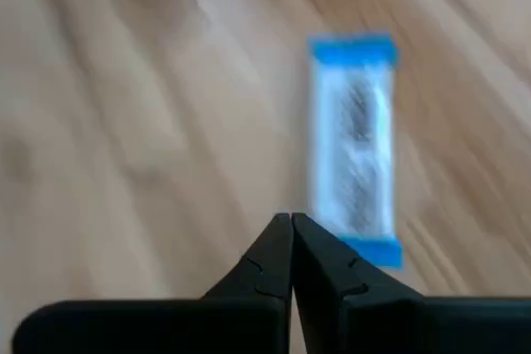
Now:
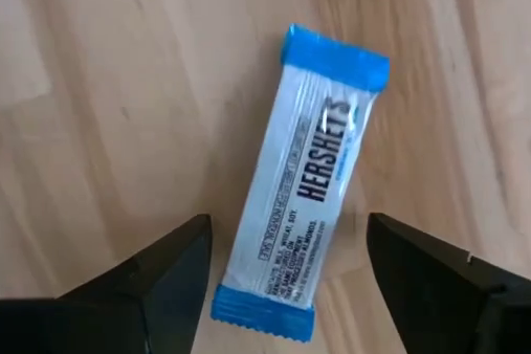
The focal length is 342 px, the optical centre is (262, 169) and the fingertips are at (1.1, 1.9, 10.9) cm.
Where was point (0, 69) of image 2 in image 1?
[151, 131]
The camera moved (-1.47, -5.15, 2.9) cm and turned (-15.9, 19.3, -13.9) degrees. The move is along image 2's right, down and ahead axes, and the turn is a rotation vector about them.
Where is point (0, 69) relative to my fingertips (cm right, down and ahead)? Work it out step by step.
Match in image 1: (151, 131)
Lens distortion: small
With the camera's turn undone = (151, 131) rotated by (15.9, -19.3, 13.9) degrees = (14, -41)
Disparity in y = -41 - 69 = -110 px
Pixels from centre = -41 - 169 = -210 px
Depth = (focal length × move down - pixels from centre × move ahead) / disparity = (342 × (-5.15) - (-210) × 2.9) / (-110) = (-1761.3 - (-609)) / (-110) = -1152.3 / (-110) = 10.5 cm
Right of the camera ≈ -8.2 cm
Down from the camera ≈ -3.1 cm
From the fingertips = (right, down, depth) - fingertips = (-8.2, -3.1, 10.5) - (1.1, 1.9, 10.9) = (-9.3, -5.0, -0.4) cm
Between the fingers? no
